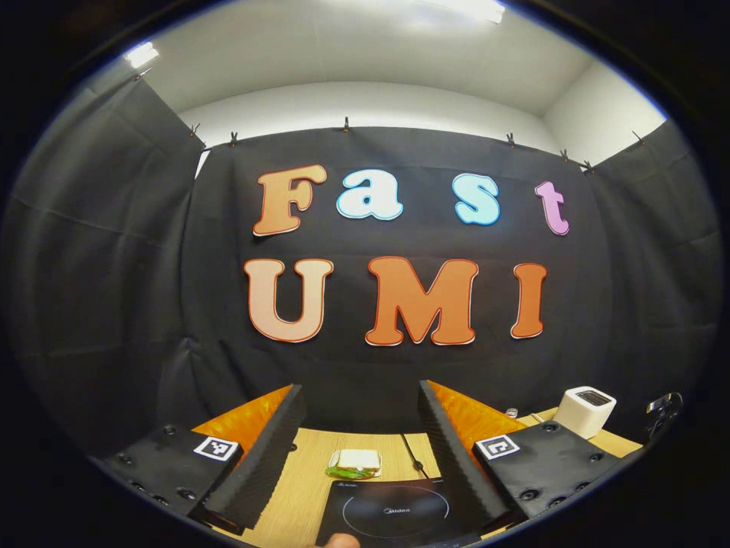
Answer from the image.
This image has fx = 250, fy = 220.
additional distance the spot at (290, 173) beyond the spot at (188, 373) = 25.4 centimetres.
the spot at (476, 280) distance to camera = 72.4 centimetres.
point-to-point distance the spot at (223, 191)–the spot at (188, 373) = 81.0 centimetres.
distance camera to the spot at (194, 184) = 78.4 centimetres.
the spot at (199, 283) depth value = 71.7 centimetres.
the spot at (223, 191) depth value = 83.1 centimetres.
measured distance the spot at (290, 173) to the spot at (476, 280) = 81.0 centimetres.
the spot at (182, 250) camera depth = 69.1 centimetres.
